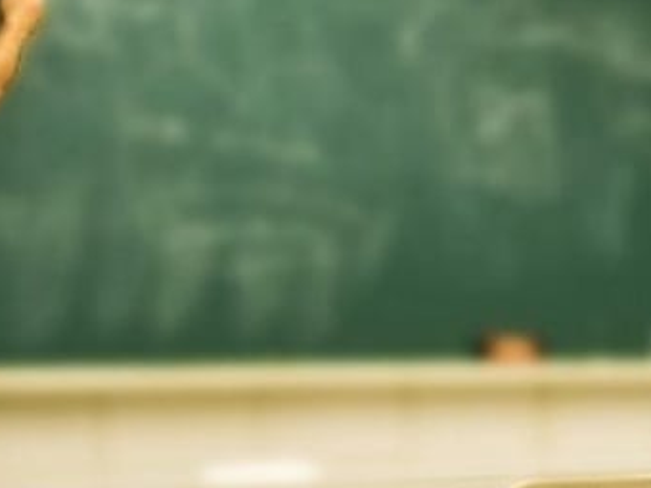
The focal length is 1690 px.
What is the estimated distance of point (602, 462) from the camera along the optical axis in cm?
442

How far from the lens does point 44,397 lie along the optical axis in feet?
12.0

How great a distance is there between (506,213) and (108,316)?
113cm

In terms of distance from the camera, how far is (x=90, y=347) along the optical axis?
3.71 metres

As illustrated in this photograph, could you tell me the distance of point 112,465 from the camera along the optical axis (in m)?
3.73

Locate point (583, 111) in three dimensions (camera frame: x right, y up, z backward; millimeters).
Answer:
(679, 348, -4446)

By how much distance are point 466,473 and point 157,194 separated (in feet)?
3.54

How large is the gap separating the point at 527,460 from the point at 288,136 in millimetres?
1057

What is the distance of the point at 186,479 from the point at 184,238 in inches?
21.5

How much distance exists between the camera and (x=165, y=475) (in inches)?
150

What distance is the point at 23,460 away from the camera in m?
3.62

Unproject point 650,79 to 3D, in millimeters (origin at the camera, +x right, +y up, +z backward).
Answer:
(879, 445, -4565)

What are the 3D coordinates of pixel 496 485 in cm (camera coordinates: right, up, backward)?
(39, -55, -385)

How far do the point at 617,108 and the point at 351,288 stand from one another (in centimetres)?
96

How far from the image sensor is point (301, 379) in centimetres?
395

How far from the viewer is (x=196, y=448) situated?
3.85m

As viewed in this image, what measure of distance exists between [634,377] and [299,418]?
0.99 meters

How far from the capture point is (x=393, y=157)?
163 inches
